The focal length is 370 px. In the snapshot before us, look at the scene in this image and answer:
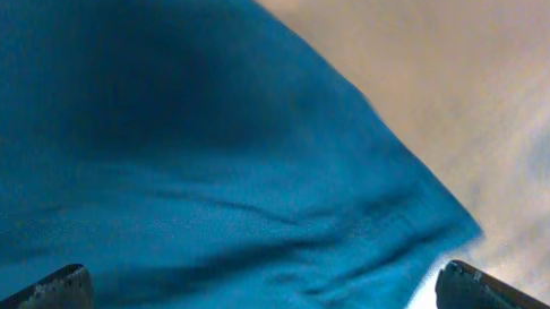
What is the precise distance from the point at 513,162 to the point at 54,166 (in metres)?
0.29

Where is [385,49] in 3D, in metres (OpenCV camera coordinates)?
(0.072, -0.068, 0.240)

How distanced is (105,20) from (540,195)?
0.30 meters

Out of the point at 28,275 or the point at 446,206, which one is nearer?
the point at 28,275

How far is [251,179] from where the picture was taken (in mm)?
225

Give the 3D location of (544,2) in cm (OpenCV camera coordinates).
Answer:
(18.8, -10.6, 25.7)

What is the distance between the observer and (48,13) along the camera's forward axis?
0.21m

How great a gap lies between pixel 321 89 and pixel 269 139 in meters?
0.05

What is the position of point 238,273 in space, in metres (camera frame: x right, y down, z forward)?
(-0.022, 0.071, 0.221)

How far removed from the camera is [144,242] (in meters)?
0.21

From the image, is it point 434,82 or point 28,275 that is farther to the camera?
point 434,82

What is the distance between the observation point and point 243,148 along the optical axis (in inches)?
8.86

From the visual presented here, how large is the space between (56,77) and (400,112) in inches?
8.37

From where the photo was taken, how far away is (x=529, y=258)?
0.25 m

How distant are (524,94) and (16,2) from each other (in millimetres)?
329

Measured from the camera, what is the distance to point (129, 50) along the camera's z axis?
0.22m

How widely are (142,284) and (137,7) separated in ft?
0.55

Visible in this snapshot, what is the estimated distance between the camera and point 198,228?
21.9 centimetres

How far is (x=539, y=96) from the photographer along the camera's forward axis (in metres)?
0.25

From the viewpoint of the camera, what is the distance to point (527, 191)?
249 mm
